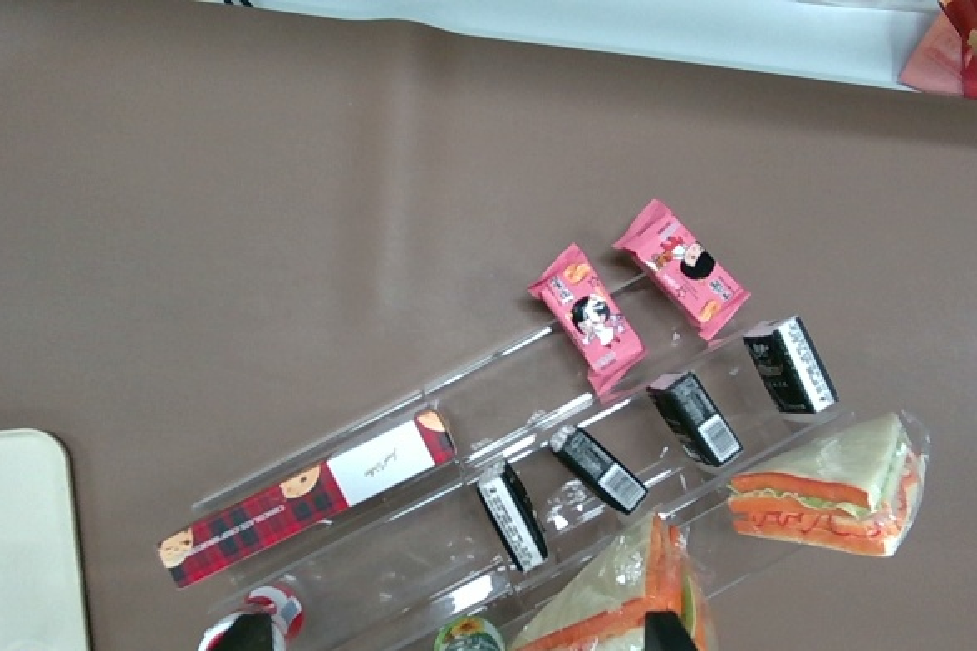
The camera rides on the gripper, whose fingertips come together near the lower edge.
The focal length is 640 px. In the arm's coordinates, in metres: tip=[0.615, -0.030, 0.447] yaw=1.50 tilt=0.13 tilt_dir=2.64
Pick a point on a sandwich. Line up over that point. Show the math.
Sandwich: pixel (843, 490)
Spot straight below the gripper: (472, 452)
Gap right in the picture: about 0.227 m
Gap up in the picture: about -0.009 m
Picture right, in the arm's axes = (cos(yaw), sin(yaw)) = (cos(1.50), sin(1.50)) = (0.071, 0.997)
Picture up, in the arm's axes = (-sin(yaw), cos(yaw)) = (-0.997, 0.071)
Move = gap right * picture right + gap up * picture up = 0.227 * (0.071, 0.997) + (-0.009) * (-0.997, 0.071) = (0.025, 0.226) m
New position = tip + move = (0.615, -0.030) + (0.025, 0.226) = (0.640, 0.196) m
Length of the move = sqrt(0.025^2 + 0.226^2) = 0.227 m
Lined up before the move (within 0.02 m)? 0.227 >= 0.02, so no
